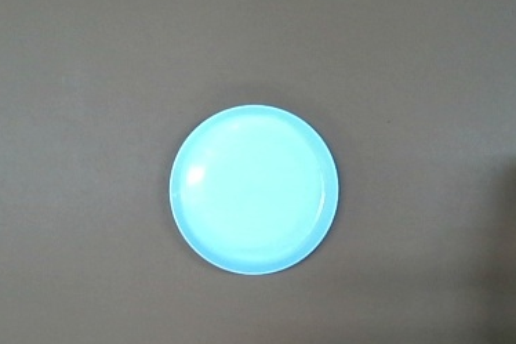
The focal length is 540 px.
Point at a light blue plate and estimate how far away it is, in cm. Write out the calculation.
Pixel: (255, 188)
Opposite edges: (253, 105), (253, 274)
Apparent size = 274 − 105 = 169 px
Actual size ≈ 18.6 cm
Depth = focal length × actual size ÷ apparent size = 540 × 18.6 ÷ 169 = 59.4 cm
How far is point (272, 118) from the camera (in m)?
0.59
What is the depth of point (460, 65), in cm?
60.0
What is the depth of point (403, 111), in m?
0.60
